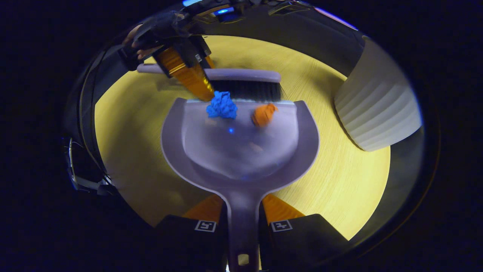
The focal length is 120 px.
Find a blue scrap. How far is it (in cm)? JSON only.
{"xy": [222, 108], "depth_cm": 17.1}
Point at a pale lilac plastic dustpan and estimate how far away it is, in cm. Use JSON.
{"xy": [240, 159], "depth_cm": 16.8}
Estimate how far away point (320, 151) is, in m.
0.172
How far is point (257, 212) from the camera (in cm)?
9.1
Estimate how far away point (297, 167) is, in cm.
13.7
